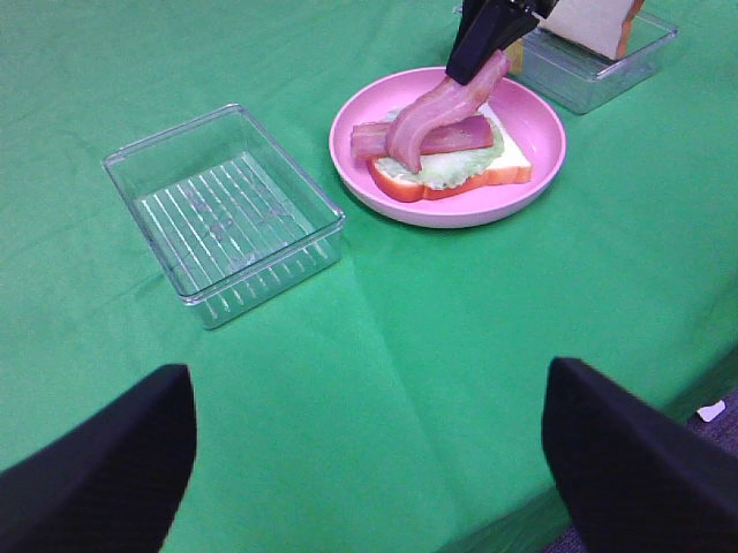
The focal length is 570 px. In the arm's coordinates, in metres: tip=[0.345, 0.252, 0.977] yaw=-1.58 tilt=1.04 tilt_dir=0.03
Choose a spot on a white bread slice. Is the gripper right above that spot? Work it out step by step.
White bread slice: at (452, 173)
Spot straight below the gripper: below the image
Offset right in the image ≈ 0.065 m
Offset up in the image ≈ 0.308 m
Image right, in the arm's axes = (cos(yaw), sin(yaw)) = (cos(-1.58), sin(-1.58)) = (-0.009, -1.000)
Image up, in the arm's axes = (-sin(yaw), cos(yaw)) = (1.000, -0.009)
Move = offset right * image right + offset up * image up = 0.065 * (-0.009, -1.000) + 0.308 * (1.000, -0.009) = (0.307, -0.068) m
Target = tip + move = (0.345, 0.252) + (0.307, -0.068) = (0.652, 0.184) m
Distance to move = sqrt(0.307^2 + (-0.068)^2) = 0.314 m
Lined up (within 0.02 m)? 0.314 >= 0.02, so no
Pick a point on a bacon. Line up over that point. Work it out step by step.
Bacon: at (452, 100)
Spot straight below the gripper: below the image
Offset right in the image ≈ 0.063 m
Offset up in the image ≈ 0.335 m
Image right, in the arm's axes = (cos(yaw), sin(yaw)) = (cos(-1.58), sin(-1.58)) = (-0.009, -1.000)
Image up, in the arm's axes = (-sin(yaw), cos(yaw)) = (1.000, -0.009)
Move = offset right * image right + offset up * image up = 0.063 * (-0.009, -1.000) + 0.335 * (1.000, -0.009) = (0.334, -0.066) m
Target = tip + move = (0.345, 0.252) + (0.334, -0.066) = (0.679, 0.186) m
Distance to move = sqrt(0.334^2 + (-0.066)^2) = 0.340 m
Lined up to begin with (within 0.02 m)? 0.340 >= 0.02, so no
